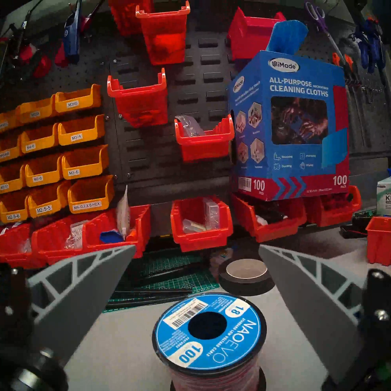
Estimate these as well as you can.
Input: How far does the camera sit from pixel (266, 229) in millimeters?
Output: 334
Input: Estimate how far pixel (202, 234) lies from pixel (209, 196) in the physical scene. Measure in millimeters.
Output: 149
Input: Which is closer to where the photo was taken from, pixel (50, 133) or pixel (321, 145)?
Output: pixel (321, 145)
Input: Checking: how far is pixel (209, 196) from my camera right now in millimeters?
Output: 461
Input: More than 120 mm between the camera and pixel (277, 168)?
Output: Yes.
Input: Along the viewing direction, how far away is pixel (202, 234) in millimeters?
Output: 327
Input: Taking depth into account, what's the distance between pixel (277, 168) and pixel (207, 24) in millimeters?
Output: 469
